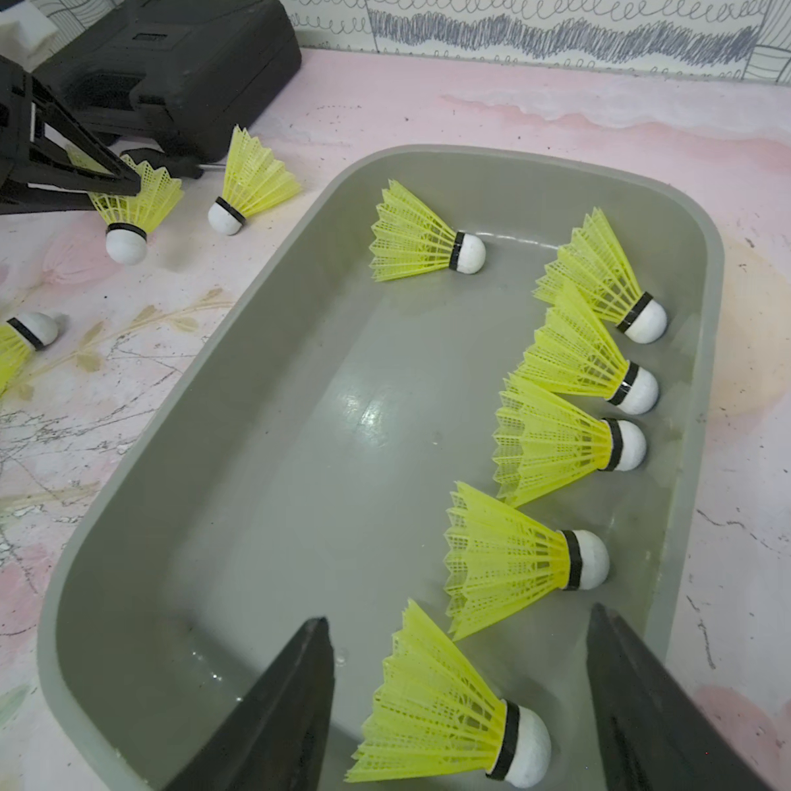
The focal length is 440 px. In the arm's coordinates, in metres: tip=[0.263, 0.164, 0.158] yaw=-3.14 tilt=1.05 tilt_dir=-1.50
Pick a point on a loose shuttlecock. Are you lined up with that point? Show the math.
Loose shuttlecock: at (446, 718)
Spot straight below the gripper: (490, 672)
Offset right in the image ≈ -0.016 m
Offset up in the image ≈ -0.017 m
Image right, in the arm's axes = (cos(yaw), sin(yaw)) = (cos(-3.14), sin(-3.14)) = (-1.000, -0.002)
Image up, in the arm's axes = (-sin(yaw), cos(yaw)) = (0.002, -1.000)
Move = offset right × image right + offset up × image up = -0.016 × (-1.000, -0.002) + (-0.017) × (0.002, -1.000) = (0.016, 0.017) m
New position = tip + move = (0.263, 0.164) + (0.016, 0.017) = (0.279, 0.181) m
Distance to move = √(0.016² + 0.017²) = 0.023 m
Lined up (within 0.02 m)? 0.023 ≥ 0.02, so no
